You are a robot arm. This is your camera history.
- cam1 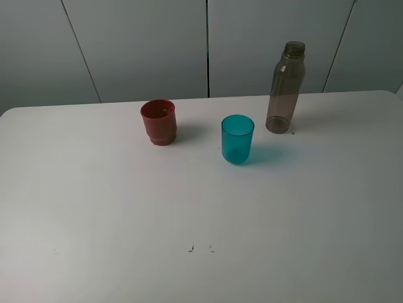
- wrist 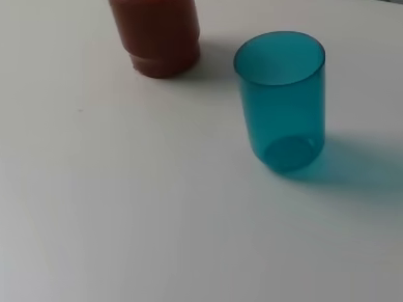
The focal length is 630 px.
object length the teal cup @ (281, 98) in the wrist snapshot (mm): 95
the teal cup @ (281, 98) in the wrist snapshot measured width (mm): 53
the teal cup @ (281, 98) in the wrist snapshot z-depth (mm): 380
